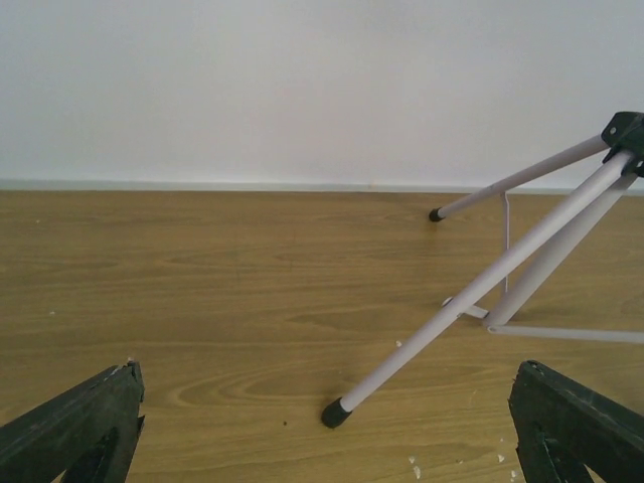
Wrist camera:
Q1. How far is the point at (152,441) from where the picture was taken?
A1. 32.6 centimetres

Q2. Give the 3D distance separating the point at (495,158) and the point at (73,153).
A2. 61.5 centimetres

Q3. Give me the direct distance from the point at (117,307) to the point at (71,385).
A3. 8.5 centimetres

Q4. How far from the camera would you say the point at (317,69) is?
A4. 48.0 centimetres

